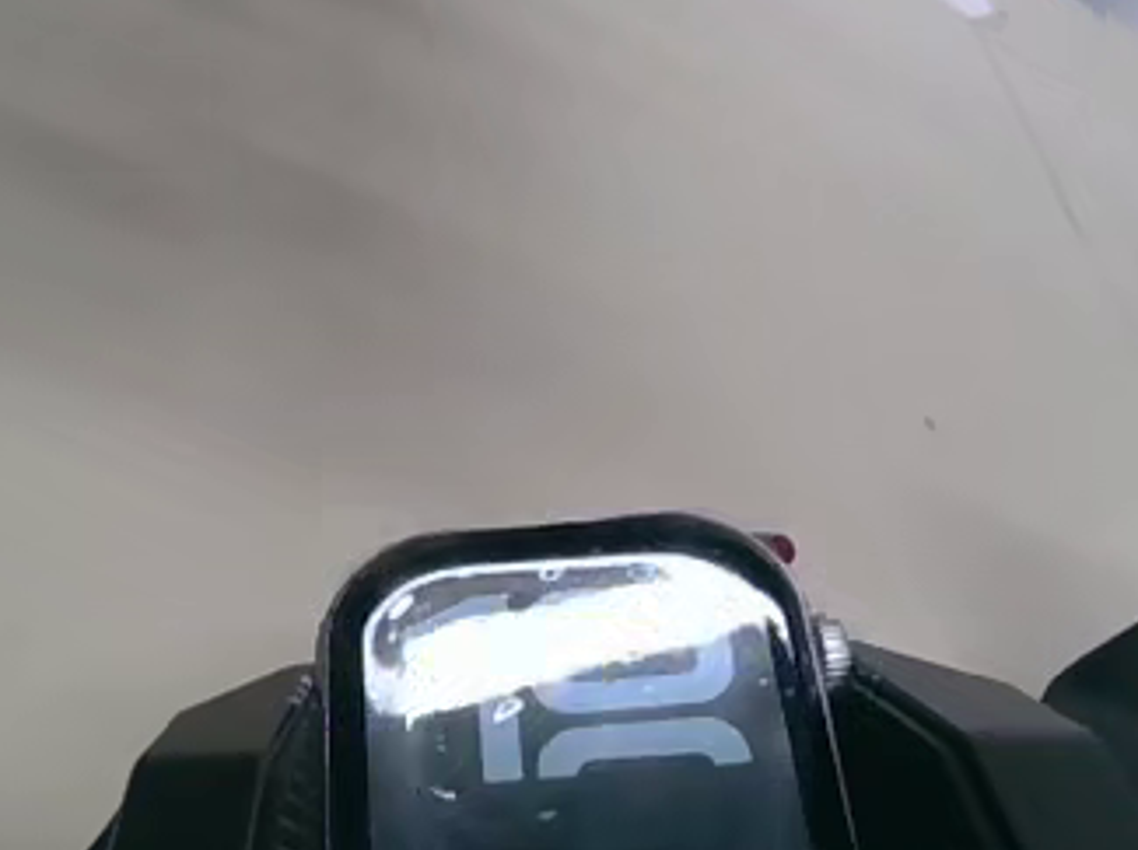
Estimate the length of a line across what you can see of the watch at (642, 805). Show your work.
Real span ≈ 3.2 cm
Edge pixels: (327, 831), (840, 790)
Span in the image = √((840 − 327)² + (831 − 790)²) = 515 px
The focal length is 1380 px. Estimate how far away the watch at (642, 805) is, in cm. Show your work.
Distance from the camera = focal length × real span ÷ span in the image = 1380 × 3.2 ÷ 515 = 8.6 cm
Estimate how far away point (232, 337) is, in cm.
21.0
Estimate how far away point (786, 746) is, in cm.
8.8
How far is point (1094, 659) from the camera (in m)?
0.24
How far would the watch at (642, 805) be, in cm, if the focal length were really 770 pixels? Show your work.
Distance from the camera = focal length × real span ÷ span in the image = 770 × 3.2 ÷ 515 = 4.8 cm
